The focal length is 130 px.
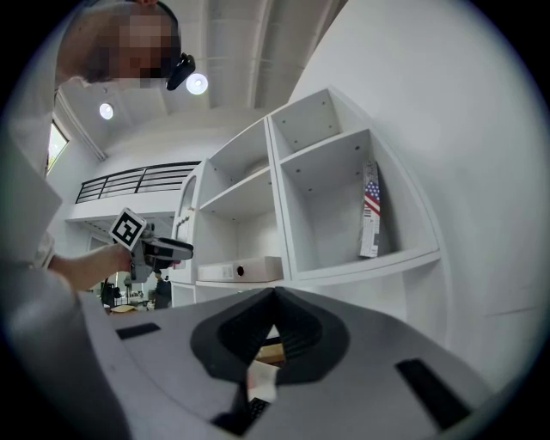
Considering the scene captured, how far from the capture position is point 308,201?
53.6cm

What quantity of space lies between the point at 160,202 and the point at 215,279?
256.5 centimetres

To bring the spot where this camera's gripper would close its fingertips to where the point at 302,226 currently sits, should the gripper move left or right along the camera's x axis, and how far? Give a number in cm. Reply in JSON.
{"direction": "right", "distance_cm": 8.5}

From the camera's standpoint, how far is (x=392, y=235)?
1.009 feet

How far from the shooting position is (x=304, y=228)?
0.382 metres

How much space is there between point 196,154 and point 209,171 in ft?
9.801

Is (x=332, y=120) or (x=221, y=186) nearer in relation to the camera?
(x=332, y=120)

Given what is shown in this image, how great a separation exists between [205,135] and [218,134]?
36.6 centimetres

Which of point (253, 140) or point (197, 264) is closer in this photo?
point (197, 264)

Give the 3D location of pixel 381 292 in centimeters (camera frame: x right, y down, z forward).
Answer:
(36.3, 25.0, 34.0)

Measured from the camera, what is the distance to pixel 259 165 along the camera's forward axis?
0.672m

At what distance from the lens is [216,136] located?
3.009 metres

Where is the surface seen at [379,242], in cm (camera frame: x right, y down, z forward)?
(34.0, 7.3, 35.7)

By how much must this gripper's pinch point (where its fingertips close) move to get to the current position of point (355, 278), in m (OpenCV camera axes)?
(0.142, 0.045, 0.084)

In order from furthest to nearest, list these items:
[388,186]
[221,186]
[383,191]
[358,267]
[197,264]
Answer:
[221,186]
[197,264]
[383,191]
[388,186]
[358,267]

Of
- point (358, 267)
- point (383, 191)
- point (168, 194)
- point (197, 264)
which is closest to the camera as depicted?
point (358, 267)

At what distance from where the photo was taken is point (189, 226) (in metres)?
0.510

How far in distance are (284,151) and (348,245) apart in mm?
414

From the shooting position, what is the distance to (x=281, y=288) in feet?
0.331

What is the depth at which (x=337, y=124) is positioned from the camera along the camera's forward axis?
487 millimetres

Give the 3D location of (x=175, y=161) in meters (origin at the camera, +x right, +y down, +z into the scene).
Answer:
(-2.443, -1.448, 2.521)

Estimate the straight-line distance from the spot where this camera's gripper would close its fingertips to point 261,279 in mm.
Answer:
191

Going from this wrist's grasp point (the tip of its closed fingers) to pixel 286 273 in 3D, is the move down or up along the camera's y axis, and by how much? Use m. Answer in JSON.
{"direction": "down", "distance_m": 0.059}

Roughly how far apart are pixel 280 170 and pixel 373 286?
49.9 centimetres

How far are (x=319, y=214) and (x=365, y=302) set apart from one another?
0.376 metres

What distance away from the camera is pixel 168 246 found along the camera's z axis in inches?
8.88
